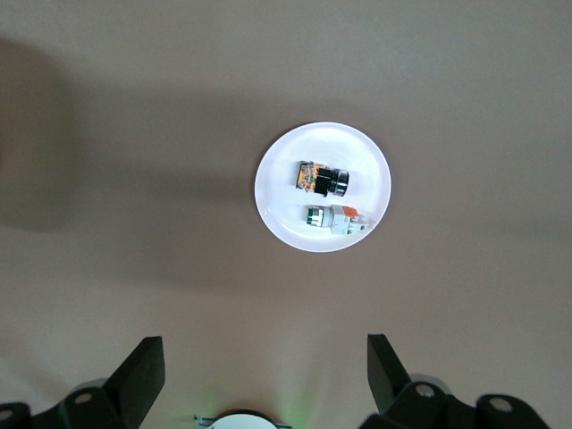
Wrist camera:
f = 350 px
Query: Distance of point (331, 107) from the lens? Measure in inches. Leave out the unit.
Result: 17.5
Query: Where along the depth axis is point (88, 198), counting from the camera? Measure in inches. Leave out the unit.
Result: 19.4
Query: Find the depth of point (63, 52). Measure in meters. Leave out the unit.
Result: 0.422
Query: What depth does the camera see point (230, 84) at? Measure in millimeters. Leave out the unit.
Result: 436
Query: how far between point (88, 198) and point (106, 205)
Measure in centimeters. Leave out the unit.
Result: 2.6
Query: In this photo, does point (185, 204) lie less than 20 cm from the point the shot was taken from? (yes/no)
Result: no
